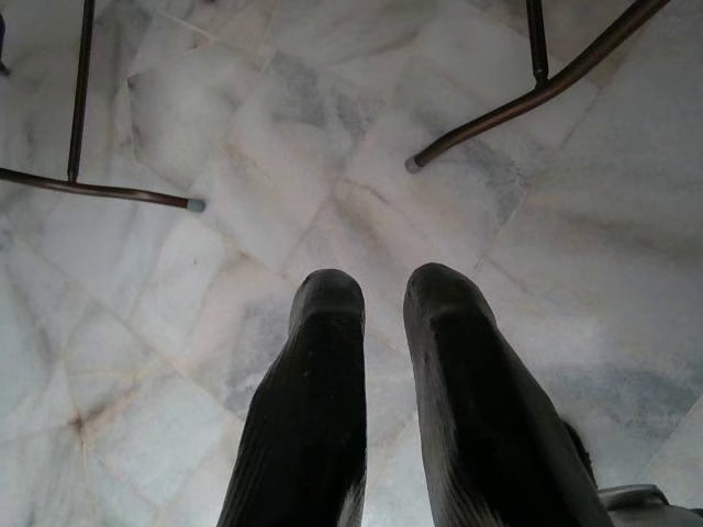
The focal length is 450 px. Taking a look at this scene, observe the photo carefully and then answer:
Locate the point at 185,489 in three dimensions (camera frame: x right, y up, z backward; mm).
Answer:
(-292, -390, -765)

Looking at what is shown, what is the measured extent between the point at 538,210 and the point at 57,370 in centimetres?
95.8

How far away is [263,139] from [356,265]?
0.31 metres

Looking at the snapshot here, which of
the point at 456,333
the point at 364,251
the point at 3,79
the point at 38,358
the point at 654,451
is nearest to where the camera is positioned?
the point at 456,333

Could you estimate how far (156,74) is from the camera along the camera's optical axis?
0.94m

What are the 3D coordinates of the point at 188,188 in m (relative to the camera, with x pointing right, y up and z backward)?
(-0.322, 0.147, -0.863)

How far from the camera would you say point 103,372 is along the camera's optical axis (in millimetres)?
862

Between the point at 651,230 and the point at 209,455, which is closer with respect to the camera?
the point at 651,230

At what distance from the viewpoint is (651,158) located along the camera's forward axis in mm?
607

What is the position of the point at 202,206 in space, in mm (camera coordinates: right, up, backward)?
(-286, 108, -841)

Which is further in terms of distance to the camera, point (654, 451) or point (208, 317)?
point (208, 317)

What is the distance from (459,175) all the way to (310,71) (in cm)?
35.4

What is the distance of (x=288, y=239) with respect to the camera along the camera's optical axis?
77.0cm

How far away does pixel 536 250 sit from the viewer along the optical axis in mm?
636

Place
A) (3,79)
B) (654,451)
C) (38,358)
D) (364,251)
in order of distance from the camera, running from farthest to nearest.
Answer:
(3,79) > (38,358) > (364,251) > (654,451)

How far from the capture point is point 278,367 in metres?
0.07

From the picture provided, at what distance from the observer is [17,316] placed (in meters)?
0.96

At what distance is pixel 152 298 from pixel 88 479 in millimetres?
361

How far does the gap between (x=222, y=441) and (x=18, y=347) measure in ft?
1.80

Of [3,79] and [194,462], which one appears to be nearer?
[194,462]

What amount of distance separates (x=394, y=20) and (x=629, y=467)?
782mm

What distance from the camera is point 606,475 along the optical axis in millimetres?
568

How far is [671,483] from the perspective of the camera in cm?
54.5
